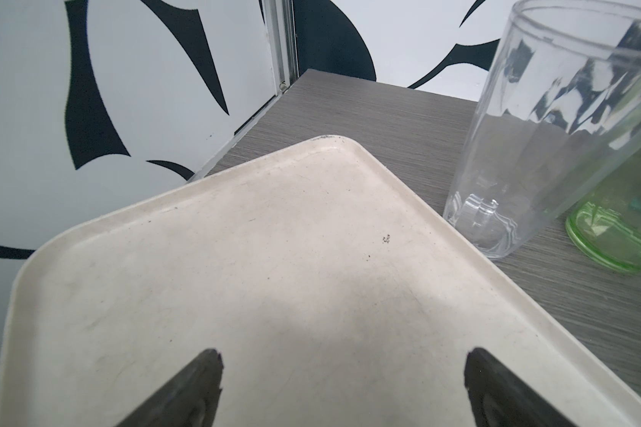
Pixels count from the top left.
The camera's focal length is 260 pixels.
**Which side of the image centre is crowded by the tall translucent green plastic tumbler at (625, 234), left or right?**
Right

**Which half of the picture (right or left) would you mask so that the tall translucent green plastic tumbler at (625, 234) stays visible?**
Left

